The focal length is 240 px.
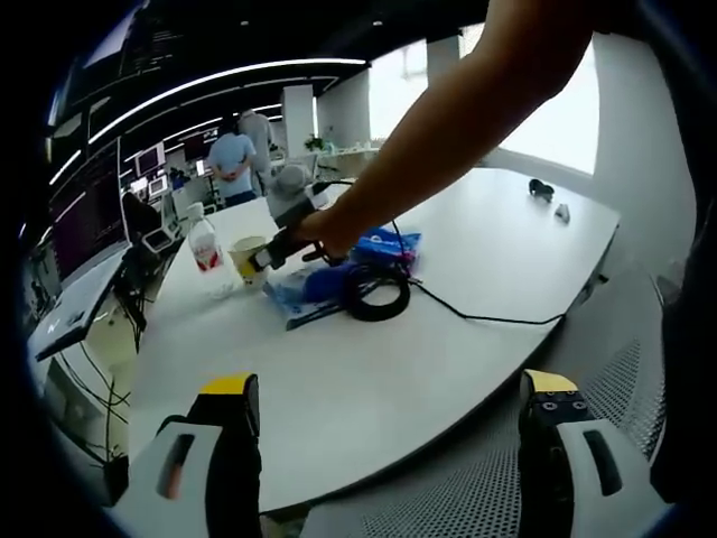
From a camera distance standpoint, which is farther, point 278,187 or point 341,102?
point 341,102

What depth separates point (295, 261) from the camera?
47.2 cm

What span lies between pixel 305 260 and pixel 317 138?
3.76 metres

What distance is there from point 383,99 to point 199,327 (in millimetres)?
4715

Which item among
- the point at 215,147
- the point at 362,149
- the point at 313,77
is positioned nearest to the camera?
the point at 215,147

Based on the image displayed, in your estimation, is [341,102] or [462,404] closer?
[462,404]

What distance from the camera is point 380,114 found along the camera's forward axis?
12.455ft

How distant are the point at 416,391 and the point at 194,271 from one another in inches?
22.64

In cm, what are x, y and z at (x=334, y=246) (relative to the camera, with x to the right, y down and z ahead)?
(-6.0, -3.9, 30.4)

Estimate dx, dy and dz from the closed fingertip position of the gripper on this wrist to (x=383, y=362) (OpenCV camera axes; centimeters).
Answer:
(0.6, 5.1, 14.1)

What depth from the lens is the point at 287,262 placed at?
0.47 m

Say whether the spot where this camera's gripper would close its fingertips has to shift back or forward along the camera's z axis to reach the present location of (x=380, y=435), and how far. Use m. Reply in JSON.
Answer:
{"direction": "forward", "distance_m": 0.065}

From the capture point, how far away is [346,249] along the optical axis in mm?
314

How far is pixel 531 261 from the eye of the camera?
0.44 m

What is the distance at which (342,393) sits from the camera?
23.0 centimetres

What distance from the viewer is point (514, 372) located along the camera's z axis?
236 mm

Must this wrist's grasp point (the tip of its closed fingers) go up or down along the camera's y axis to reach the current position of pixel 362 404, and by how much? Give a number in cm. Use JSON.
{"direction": "down", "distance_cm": 8.2}

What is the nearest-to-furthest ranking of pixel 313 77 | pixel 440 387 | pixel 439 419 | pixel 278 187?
pixel 439 419, pixel 440 387, pixel 278 187, pixel 313 77

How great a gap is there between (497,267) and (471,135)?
31.3 cm

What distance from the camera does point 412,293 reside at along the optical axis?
37.2 centimetres

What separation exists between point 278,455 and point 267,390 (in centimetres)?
8.2

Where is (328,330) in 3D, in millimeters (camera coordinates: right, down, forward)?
(-70, 73, 311)

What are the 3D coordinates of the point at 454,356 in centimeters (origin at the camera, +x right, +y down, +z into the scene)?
(8.9, 9.8, 26.5)

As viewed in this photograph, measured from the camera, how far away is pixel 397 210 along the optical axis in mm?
258

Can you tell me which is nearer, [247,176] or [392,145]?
[392,145]

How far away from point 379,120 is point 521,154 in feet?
9.71

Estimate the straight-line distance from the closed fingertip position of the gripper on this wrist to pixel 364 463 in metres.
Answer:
0.13
